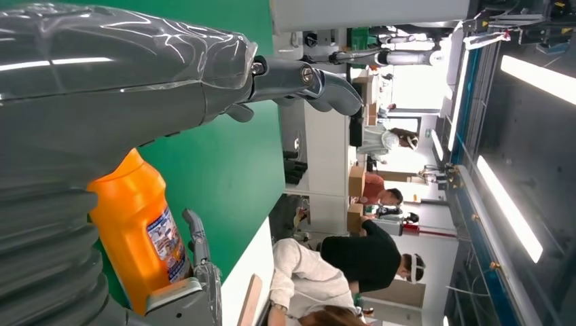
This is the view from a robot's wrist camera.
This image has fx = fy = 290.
Query: Given 200 cm, is point (303, 306) nearer the camera than that?
Result: yes
